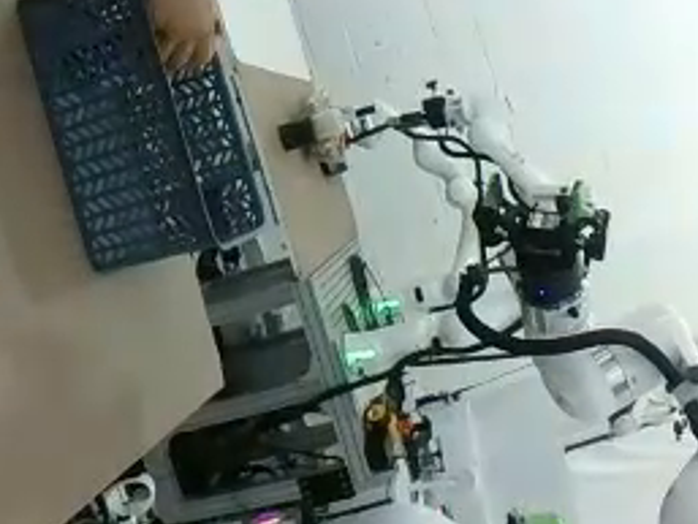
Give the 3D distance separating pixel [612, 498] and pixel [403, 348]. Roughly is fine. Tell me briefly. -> Straight line: 1.5 meters.
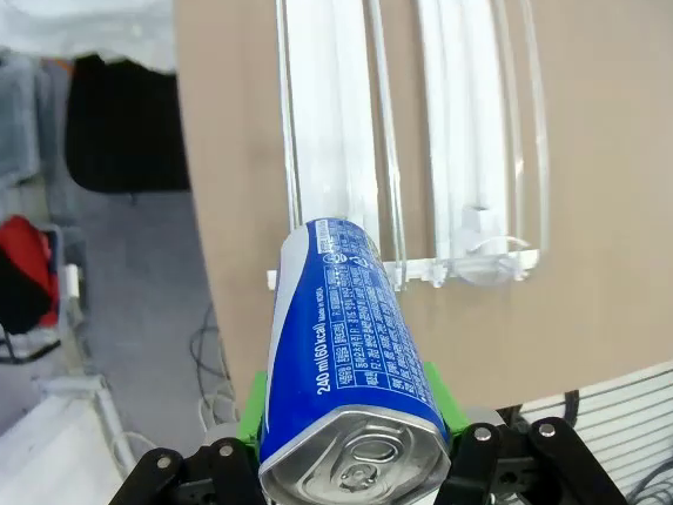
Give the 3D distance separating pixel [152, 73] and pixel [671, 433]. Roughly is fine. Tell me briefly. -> Straight line: 1.3 meters.
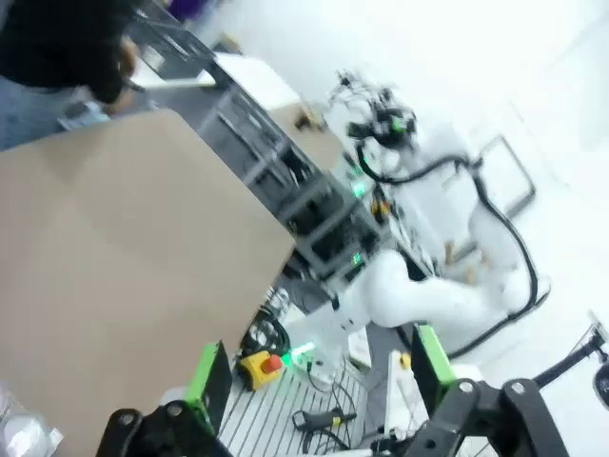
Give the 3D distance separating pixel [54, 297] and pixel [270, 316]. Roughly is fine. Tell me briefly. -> Straight line: 0.6 meters.
